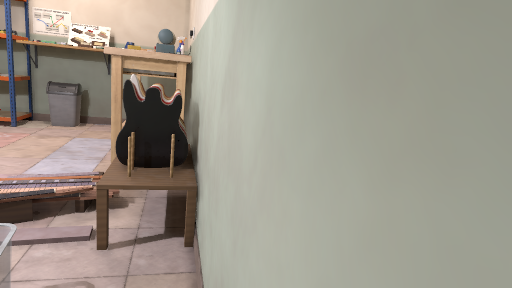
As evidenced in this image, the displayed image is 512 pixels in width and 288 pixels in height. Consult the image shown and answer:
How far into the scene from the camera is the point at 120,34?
388.9cm

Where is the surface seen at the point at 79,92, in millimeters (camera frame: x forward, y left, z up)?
(3731, 2034, 594)

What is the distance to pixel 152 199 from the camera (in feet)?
6.337

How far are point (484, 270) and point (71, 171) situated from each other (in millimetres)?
2555

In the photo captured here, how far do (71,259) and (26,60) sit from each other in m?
3.412

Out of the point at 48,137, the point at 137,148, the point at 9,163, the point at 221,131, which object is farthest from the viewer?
the point at 48,137

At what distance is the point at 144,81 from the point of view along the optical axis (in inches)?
160.17

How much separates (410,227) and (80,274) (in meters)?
1.337

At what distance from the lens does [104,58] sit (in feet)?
12.817

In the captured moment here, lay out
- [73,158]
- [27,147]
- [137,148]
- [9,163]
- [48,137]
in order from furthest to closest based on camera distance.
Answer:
[48,137] > [27,147] > [73,158] > [9,163] > [137,148]

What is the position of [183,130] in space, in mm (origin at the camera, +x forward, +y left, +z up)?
(1679, 376, 70)

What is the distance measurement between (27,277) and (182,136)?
0.807m

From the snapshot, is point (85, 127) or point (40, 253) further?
point (85, 127)

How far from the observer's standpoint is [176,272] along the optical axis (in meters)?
1.264

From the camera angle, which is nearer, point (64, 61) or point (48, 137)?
point (48, 137)

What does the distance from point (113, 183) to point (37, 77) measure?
3.287m

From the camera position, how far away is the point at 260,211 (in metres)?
0.436

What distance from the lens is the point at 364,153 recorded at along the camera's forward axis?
0.674ft

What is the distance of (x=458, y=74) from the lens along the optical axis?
0.140m

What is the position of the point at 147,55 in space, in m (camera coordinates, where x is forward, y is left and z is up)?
(2.397, 0.803, 0.655)

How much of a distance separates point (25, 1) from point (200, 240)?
3.839m

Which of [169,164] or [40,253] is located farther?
[169,164]

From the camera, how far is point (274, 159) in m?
0.386
